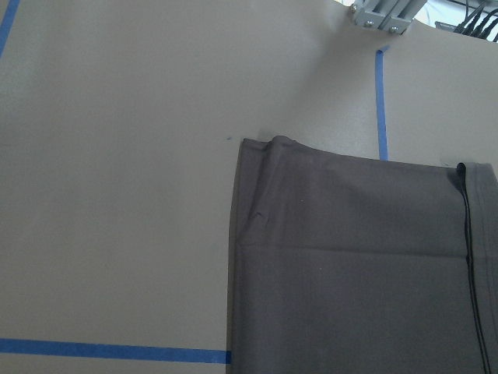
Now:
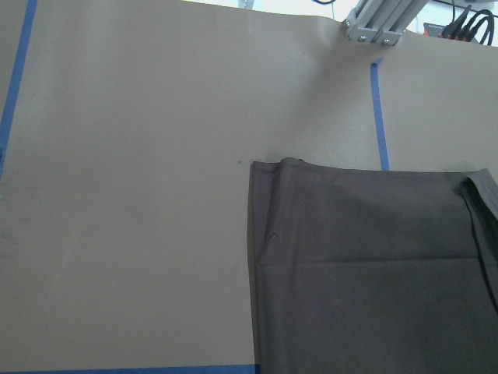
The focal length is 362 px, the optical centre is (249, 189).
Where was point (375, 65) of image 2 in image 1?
[381, 52]
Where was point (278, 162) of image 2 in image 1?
[270, 140]
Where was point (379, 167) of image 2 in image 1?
[377, 156]
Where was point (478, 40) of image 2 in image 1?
[490, 41]
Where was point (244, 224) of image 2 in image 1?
[228, 201]
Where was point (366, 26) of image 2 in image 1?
[373, 10]
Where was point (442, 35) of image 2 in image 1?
[453, 34]
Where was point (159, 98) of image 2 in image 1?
[150, 66]
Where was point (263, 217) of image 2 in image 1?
[249, 196]
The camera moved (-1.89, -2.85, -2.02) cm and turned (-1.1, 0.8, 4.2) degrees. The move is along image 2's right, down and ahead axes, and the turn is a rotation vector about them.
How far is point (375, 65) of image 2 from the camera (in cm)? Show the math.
Match in image 1: (381, 52)
Lens distortion: small
Without the rotation = (381, 52) rotated by (1.1, -0.8, -4.2) degrees = (366, 36)
Shift in y = 36 - 65 = -29 px
Pixels from centre = 36 - 189 = -153 px
Depth = (focal length × move down - pixels from centre × move ahead) / shift = (362 × (-2.85) - (-153) × (-2.02)) / (-29) = (-1031.7 - 309.06) / (-29) = -1340.76 / (-29) = 46.2 cm
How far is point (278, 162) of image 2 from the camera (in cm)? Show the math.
Match in image 1: (270, 140)
Lens distortion: small
Without the rotation = (270, 140) rotated by (1.1, -0.8, -4.2) degrees = (261, 132)
Shift in y = 132 - 162 = -30 px
Pixels from centre = 132 - 189 = -57 px
Depth = (focal length × move down - pixels from centre × move ahead) / shift = (362 × (-2.85) - (-57) × (-2.02)) / (-30) = (-1031.7 - 115.14) / (-30) = -1146.84 / (-30) = 38.2 cm
